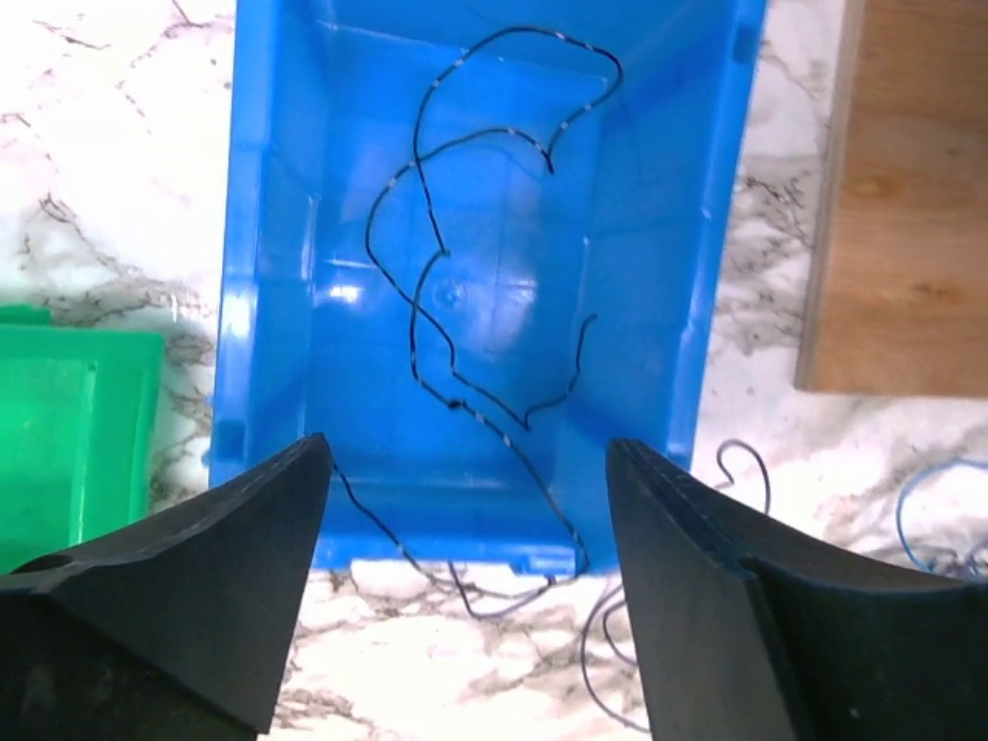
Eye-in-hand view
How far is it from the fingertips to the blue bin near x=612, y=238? 0.150 metres
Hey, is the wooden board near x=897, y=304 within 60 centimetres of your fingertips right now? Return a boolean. true
